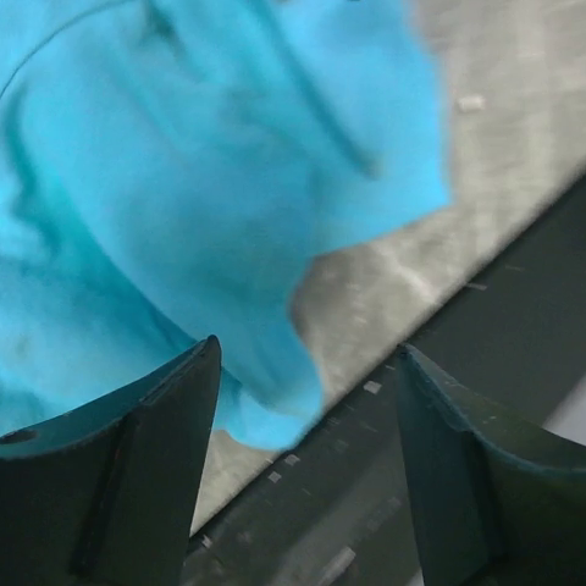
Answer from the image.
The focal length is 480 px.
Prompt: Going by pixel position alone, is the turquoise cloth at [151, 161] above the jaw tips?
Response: Yes

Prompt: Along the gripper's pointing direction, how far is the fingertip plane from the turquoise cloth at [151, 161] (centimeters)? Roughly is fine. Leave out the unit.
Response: 4

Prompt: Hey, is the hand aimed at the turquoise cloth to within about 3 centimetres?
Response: No

